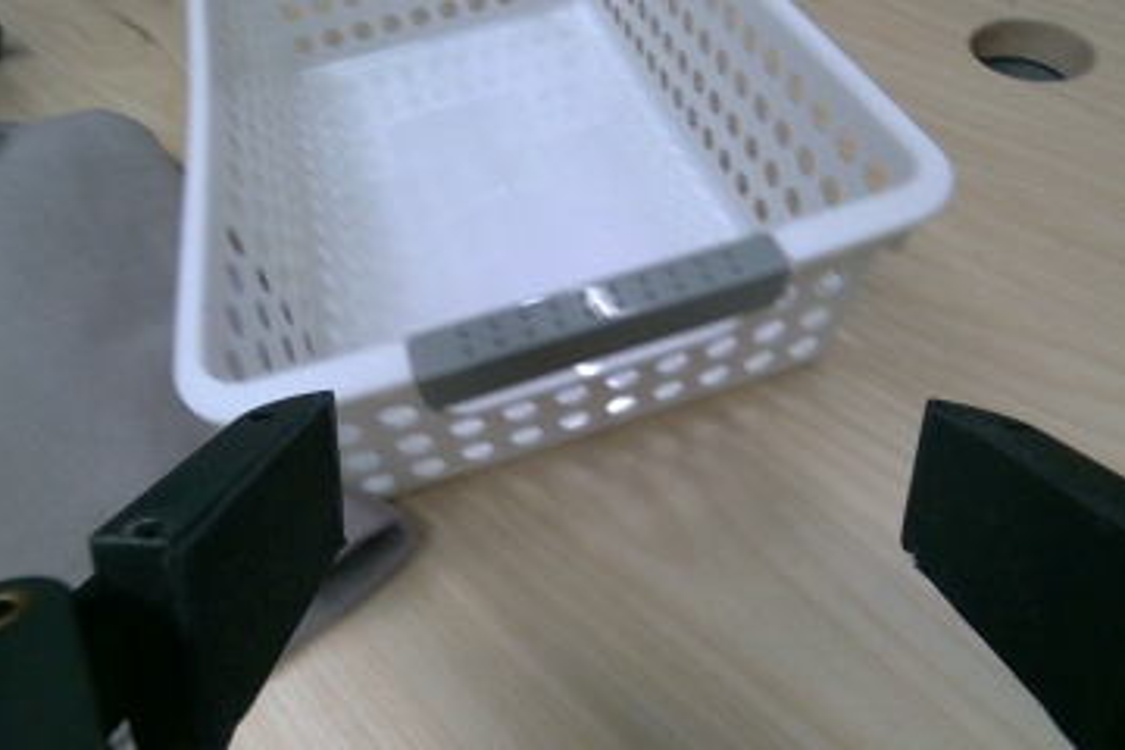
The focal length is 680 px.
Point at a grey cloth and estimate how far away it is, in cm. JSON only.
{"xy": [42, 420], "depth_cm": 18.4}
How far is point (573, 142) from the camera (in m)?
0.282
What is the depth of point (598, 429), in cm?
20.5
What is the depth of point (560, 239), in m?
0.251
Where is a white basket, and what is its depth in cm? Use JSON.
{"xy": [470, 160], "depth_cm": 28.1}
